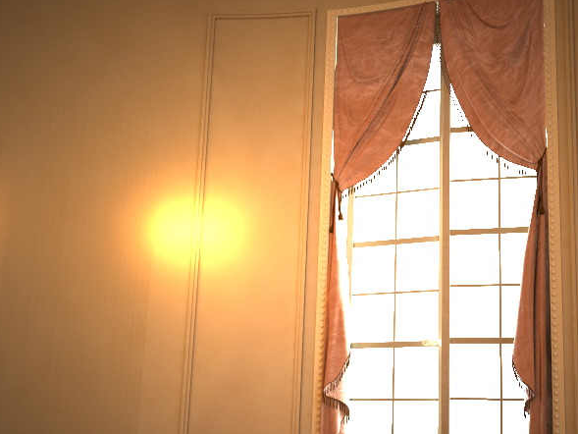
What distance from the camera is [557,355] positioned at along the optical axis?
14.2 feet

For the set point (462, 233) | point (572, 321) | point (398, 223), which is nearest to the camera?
point (572, 321)

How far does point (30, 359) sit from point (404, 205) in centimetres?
237

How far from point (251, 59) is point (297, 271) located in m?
1.42

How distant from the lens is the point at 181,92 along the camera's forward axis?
558cm

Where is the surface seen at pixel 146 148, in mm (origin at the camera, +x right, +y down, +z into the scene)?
(-877, -420, 5476)

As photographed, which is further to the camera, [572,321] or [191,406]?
[191,406]

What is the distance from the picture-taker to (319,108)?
540 centimetres

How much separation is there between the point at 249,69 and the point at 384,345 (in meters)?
1.93

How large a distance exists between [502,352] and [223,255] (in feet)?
5.74

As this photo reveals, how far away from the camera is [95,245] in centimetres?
530

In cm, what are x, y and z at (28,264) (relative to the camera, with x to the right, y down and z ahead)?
(-153, 28, 521)

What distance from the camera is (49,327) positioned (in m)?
5.14

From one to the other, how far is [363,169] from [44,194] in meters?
1.92

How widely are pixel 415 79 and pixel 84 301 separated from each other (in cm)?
237

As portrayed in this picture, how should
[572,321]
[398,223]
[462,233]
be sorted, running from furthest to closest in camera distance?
[398,223] > [462,233] > [572,321]

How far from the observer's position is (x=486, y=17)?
5.05 m

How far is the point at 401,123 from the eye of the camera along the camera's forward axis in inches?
204

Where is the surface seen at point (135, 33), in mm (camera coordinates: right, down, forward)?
(-970, -1162, 5672)

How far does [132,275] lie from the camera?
17.3 feet

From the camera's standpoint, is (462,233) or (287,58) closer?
(462,233)

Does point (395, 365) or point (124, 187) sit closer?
point (395, 365)

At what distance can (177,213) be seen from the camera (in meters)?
5.37
